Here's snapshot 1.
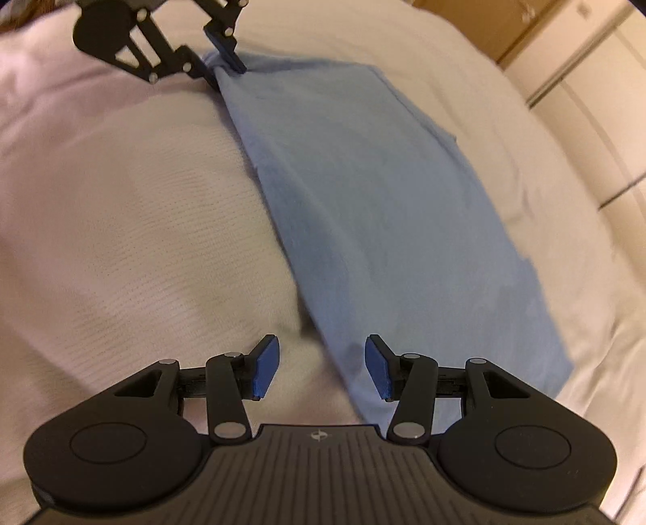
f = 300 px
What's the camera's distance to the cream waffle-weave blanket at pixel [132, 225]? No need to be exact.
5 inches
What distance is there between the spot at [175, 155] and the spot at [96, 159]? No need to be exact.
2 inches
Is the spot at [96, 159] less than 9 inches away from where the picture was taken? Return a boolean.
true
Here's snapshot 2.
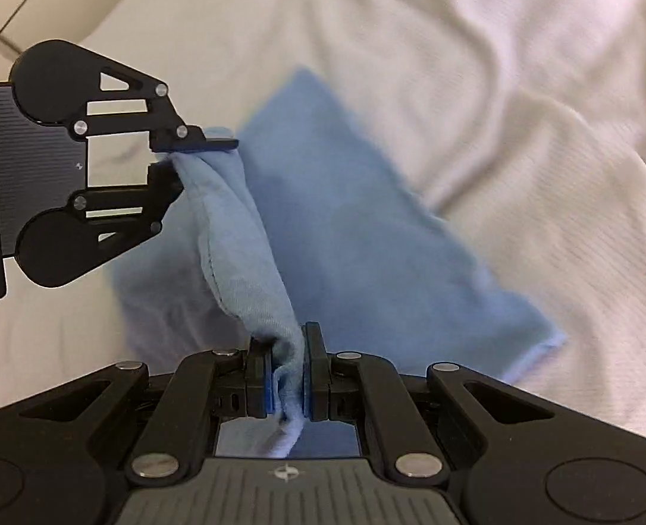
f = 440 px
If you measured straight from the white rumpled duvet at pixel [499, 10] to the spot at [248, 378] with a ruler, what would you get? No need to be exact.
12 inches
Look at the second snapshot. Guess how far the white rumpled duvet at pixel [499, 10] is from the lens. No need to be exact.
10 inches
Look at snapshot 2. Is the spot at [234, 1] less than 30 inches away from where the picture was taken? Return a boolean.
true
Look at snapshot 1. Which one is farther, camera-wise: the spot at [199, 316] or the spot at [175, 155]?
the spot at [175, 155]
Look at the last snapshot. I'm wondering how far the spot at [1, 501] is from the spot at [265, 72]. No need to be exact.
15 inches
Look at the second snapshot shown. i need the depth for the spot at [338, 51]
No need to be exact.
13 inches
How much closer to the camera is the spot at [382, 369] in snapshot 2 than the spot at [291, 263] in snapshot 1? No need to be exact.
3 inches
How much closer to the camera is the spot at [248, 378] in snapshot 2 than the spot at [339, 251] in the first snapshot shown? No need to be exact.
4 inches
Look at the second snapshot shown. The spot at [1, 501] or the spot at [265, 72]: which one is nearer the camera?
the spot at [1, 501]
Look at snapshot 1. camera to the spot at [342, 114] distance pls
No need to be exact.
10 inches
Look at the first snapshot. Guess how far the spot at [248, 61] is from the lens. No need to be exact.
9 inches
